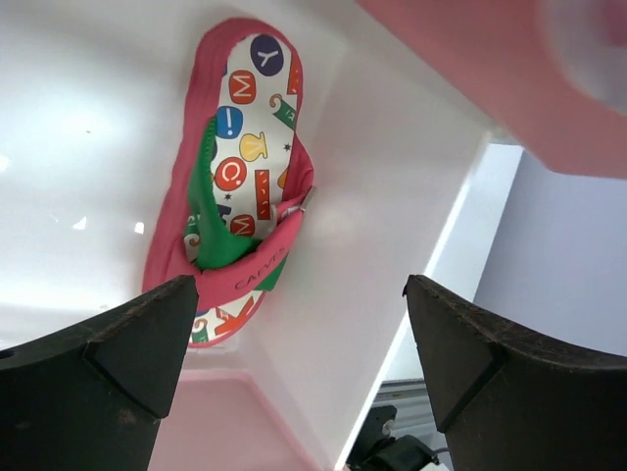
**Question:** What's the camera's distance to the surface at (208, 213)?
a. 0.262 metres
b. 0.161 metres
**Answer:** a

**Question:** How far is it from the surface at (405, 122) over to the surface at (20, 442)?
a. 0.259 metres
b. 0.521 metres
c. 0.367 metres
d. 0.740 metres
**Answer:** a

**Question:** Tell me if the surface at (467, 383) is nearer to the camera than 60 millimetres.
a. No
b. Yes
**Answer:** a

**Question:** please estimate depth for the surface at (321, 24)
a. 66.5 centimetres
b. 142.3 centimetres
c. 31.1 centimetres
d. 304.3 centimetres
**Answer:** c

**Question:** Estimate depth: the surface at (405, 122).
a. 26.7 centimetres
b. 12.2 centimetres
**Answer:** a

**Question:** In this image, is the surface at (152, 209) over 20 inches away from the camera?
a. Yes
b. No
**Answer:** b

